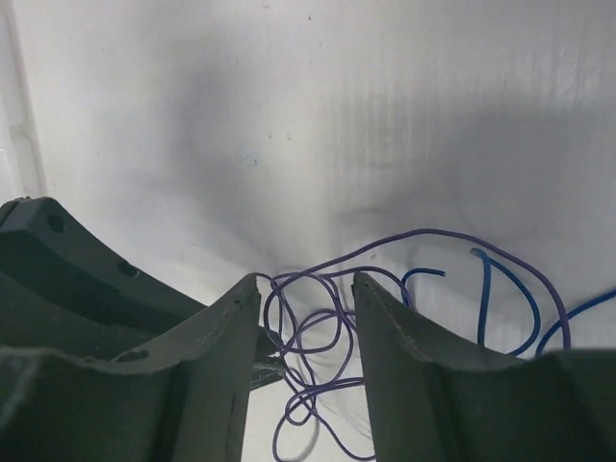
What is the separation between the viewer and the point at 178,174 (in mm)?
241

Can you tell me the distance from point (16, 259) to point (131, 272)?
4.0 cm

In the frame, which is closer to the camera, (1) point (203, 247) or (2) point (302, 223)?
(2) point (302, 223)

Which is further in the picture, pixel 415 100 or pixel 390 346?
pixel 415 100

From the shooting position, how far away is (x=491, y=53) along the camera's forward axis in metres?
0.112

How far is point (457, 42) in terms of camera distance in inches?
4.62

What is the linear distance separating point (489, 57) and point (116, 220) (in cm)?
31.2

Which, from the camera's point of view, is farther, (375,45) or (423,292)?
(423,292)

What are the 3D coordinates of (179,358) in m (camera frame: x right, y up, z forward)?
(-0.024, -0.023, 0.070)

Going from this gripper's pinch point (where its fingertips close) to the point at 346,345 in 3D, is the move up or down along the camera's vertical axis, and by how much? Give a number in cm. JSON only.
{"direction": "down", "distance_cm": 3.9}

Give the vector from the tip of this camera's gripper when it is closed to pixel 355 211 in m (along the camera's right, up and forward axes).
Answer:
(0.022, 0.028, 0.014)

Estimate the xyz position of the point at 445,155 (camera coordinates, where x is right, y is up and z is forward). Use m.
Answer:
(0.048, 0.028, 0.131)

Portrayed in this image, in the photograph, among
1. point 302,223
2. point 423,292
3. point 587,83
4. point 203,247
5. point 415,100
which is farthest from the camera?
point 203,247

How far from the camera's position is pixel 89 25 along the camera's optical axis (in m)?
0.249

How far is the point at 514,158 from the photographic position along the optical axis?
0.118 meters

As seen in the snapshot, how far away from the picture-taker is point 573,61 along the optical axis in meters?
0.101

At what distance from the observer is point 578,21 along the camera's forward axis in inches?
3.85

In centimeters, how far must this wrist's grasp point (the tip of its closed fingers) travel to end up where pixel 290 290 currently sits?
6.2

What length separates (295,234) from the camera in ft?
0.629

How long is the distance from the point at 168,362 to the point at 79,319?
0.084 meters

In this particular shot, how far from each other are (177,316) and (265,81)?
4.43 inches

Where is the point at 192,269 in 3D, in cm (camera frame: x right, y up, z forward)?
(-8.5, -2.4, 27.2)

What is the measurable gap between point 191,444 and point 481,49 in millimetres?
129

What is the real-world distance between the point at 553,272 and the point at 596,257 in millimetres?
13

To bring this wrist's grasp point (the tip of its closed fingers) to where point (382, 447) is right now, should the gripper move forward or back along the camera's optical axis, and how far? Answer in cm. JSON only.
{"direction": "back", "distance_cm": 5.0}

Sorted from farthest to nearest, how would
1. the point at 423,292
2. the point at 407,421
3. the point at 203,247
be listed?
the point at 203,247 > the point at 423,292 > the point at 407,421

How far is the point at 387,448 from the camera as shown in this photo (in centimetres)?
9.4
